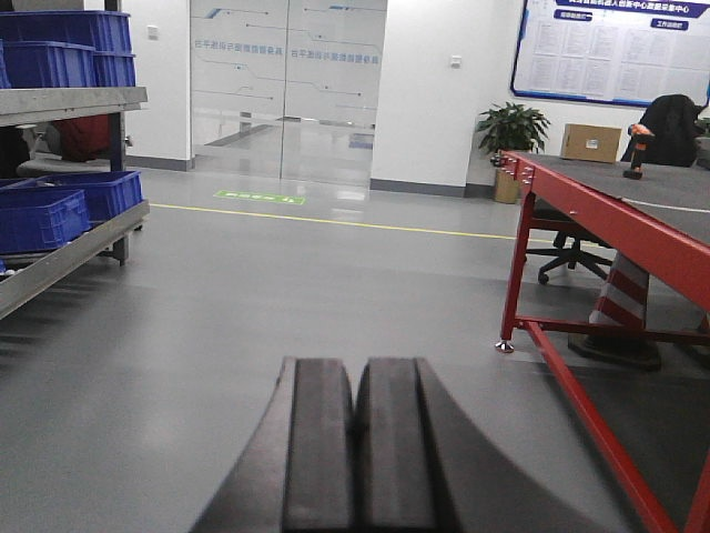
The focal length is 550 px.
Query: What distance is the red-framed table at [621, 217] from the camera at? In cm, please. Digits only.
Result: 137.4
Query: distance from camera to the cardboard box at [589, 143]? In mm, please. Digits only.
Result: 2396
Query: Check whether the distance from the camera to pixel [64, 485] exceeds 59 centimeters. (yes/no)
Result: yes
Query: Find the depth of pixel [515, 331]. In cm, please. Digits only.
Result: 248.3
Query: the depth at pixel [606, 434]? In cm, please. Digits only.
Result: 153.1
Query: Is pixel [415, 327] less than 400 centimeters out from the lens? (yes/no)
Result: yes
